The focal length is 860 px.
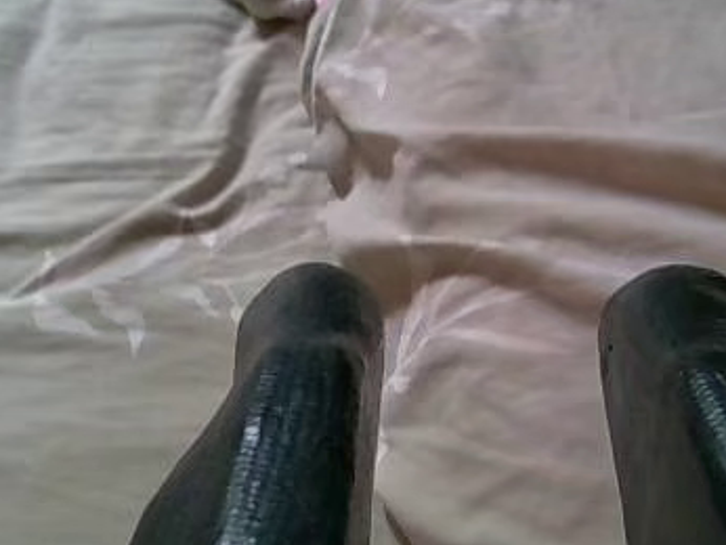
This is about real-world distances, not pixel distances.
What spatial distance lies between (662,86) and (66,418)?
330mm

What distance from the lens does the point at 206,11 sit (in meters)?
0.602

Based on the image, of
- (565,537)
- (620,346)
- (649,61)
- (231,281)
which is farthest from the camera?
(231,281)

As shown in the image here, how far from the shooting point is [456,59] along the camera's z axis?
1.368ft

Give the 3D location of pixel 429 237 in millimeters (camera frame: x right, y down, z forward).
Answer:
(29, -15, 366)

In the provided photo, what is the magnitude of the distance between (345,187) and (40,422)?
0.198 metres

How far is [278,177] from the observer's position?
51.6cm

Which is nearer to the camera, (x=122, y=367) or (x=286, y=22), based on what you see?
(x=122, y=367)

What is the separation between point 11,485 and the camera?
0.406 metres

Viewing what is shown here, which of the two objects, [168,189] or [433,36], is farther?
[168,189]

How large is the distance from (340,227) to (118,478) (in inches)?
6.32

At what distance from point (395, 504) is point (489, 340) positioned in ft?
0.240

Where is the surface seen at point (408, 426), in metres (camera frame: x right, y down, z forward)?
(0.018, 0.062, 0.338)

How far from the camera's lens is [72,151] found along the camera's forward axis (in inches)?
20.94

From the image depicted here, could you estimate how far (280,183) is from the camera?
20.22 inches

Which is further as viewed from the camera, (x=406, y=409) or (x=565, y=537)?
(x=406, y=409)

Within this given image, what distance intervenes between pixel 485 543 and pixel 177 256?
0.262 metres

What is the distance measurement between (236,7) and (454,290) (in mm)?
346

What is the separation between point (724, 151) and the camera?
1.146ft

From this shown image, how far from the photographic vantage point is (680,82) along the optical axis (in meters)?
0.387

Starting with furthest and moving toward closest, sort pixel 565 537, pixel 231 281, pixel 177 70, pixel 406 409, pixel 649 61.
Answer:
pixel 177 70 > pixel 231 281 > pixel 649 61 > pixel 406 409 > pixel 565 537

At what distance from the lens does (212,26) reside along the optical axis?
594 mm

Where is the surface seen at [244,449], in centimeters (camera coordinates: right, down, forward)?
(-0.9, 1.3, 6.5)
